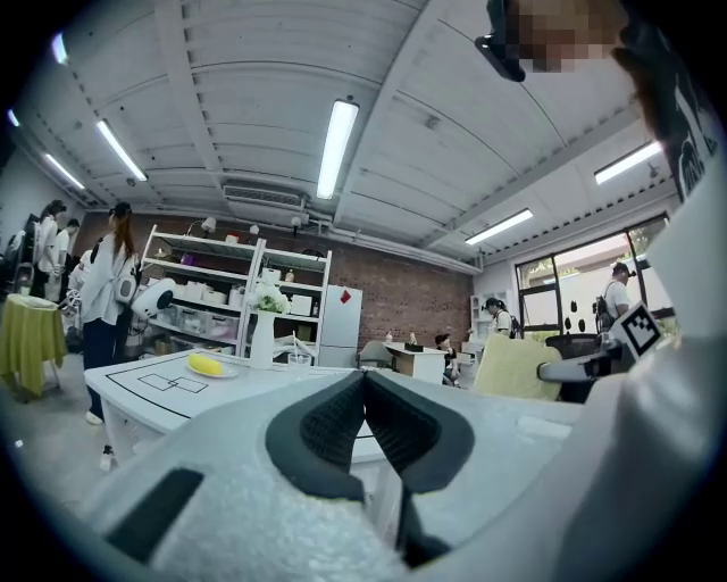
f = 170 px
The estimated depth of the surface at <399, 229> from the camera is eleven feet.
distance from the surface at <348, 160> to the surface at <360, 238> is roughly four feet
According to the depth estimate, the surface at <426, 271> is thirteen feet from the camera.
